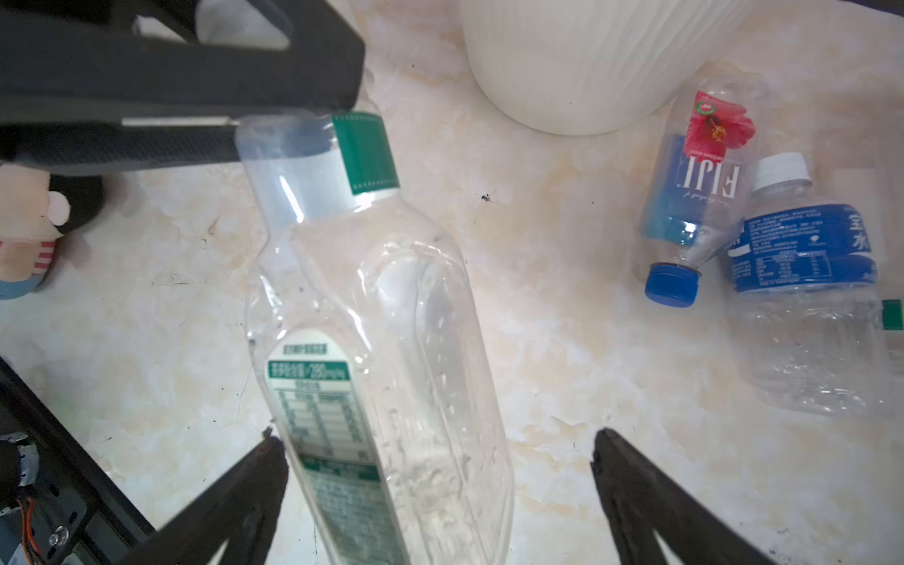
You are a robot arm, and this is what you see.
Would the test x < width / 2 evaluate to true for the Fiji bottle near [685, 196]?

No

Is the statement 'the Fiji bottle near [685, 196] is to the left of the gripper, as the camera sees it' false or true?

False

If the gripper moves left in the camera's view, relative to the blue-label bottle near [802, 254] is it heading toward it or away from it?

Away from it

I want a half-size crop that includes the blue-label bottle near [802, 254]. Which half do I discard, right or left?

Left

